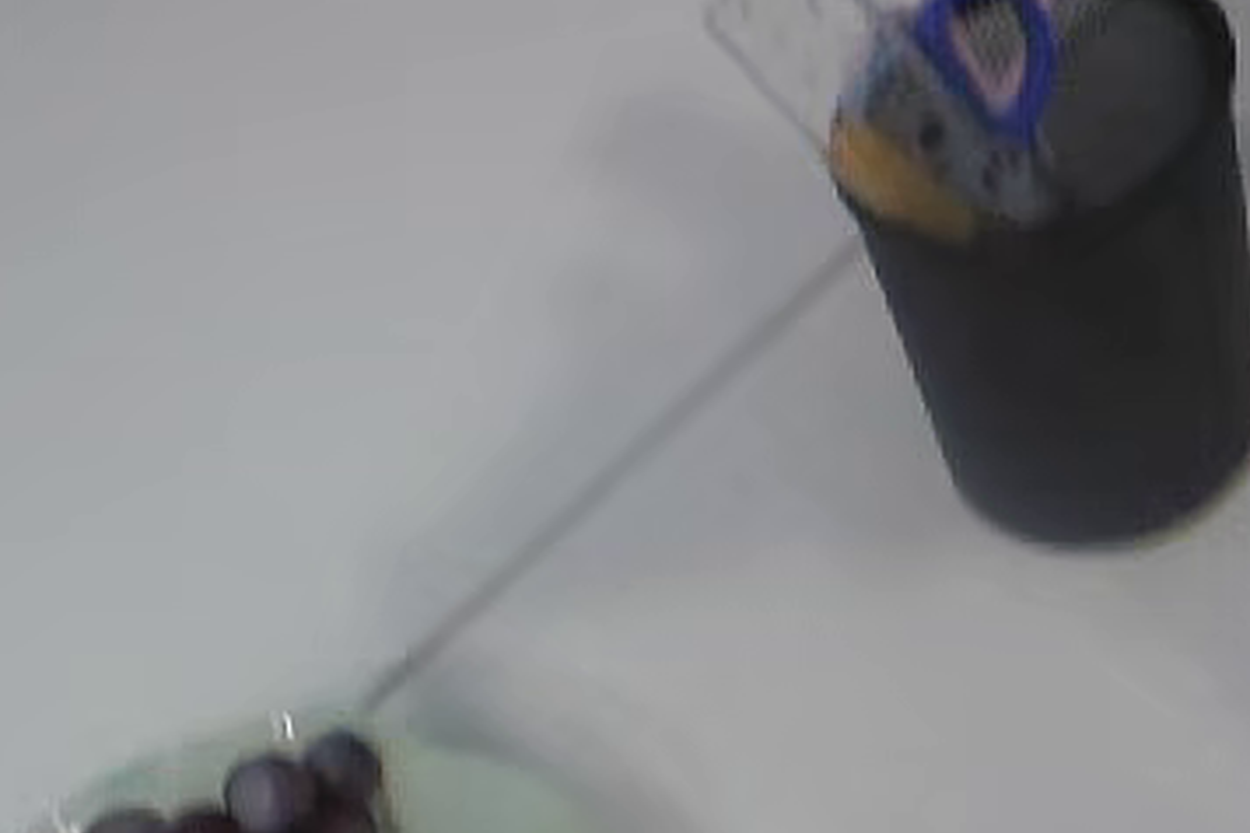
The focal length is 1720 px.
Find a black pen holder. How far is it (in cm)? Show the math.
Position in the image: (1087, 351)
Opposite edges: (877, 270), (1243, 231)
Size in pixels = sqrt((1243 - 877)^2 + (270 - 231)^2) = 368 px
Physical size ≈ 7.6 cm
Depth = focal length * physical size / size in pixels = 1720 * 7.6 / 368 = 35.5 cm
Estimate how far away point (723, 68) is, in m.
0.567
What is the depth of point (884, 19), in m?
0.351
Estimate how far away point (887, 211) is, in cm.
35.3
